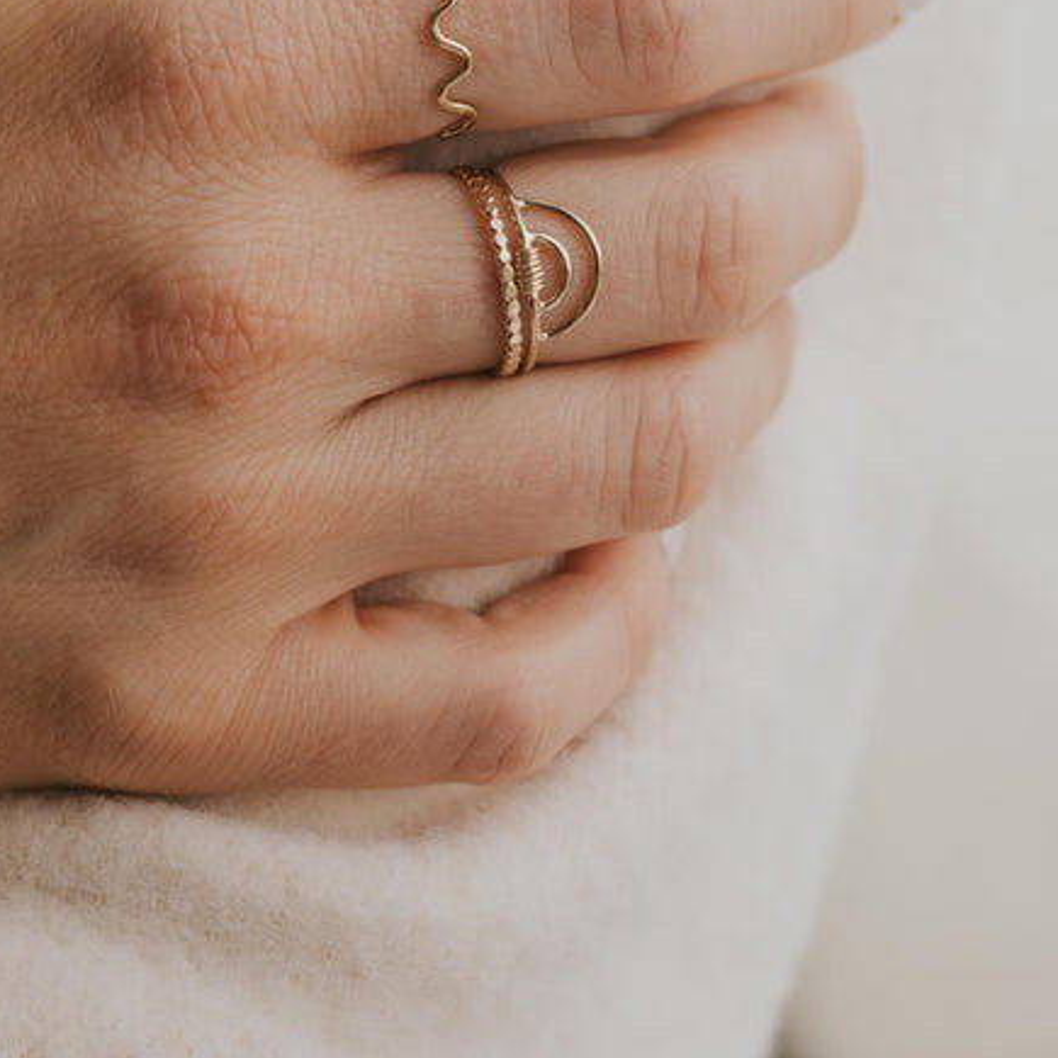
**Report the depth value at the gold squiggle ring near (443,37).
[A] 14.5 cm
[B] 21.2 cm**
B

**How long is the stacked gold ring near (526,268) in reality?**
1.7 cm

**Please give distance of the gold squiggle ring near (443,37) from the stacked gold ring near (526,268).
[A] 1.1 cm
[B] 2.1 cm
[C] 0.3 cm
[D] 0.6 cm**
B

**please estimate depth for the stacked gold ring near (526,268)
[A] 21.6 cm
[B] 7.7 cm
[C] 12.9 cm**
A

